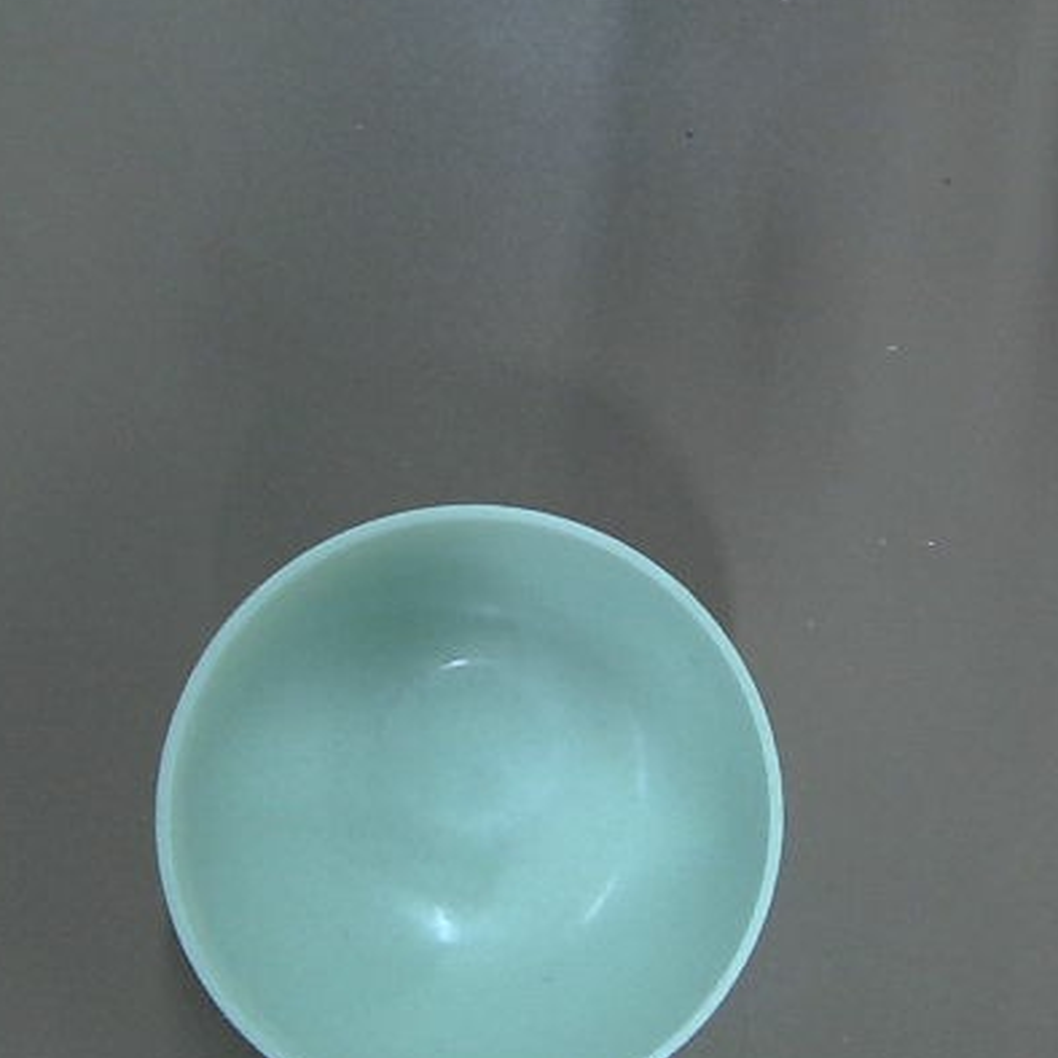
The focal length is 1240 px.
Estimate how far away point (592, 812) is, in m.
0.318
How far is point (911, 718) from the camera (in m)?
0.332
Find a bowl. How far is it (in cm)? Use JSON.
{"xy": [471, 817], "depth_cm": 31.8}
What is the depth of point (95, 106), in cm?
31.7
